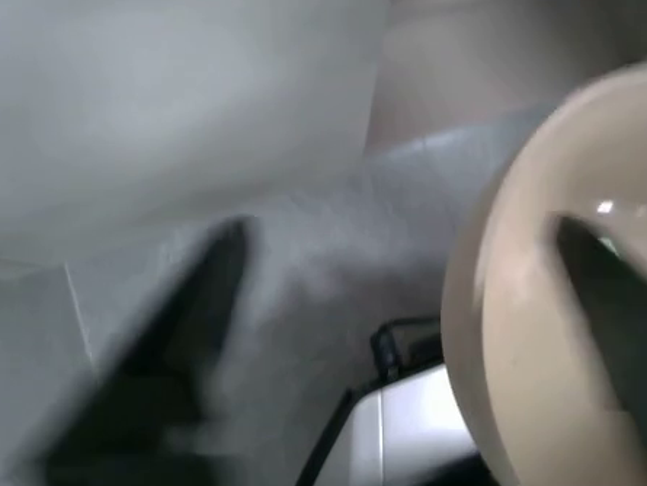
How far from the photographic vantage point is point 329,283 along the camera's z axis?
2.048ft

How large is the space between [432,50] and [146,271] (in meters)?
0.451

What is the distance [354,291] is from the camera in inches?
24.57

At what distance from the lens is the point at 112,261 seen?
64.9 centimetres

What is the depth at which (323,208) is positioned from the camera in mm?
629

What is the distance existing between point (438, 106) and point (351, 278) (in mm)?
241

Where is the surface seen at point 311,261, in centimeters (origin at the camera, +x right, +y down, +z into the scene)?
(-1.4, 2.4, 62.5)

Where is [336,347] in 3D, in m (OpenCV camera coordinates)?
(0.019, 0.139, 0.635)

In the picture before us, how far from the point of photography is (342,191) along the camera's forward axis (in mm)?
631

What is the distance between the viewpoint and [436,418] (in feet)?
1.449

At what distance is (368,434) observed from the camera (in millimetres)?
437

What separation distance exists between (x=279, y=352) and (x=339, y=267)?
0.451 ft

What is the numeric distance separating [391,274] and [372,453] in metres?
0.248

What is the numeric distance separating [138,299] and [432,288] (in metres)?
0.392

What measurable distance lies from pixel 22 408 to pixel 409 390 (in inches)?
15.58

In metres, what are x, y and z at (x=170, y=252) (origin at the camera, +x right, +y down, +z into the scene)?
(-0.199, 0.012, 0.646)

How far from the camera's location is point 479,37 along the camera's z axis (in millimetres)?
524

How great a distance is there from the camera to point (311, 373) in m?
0.632
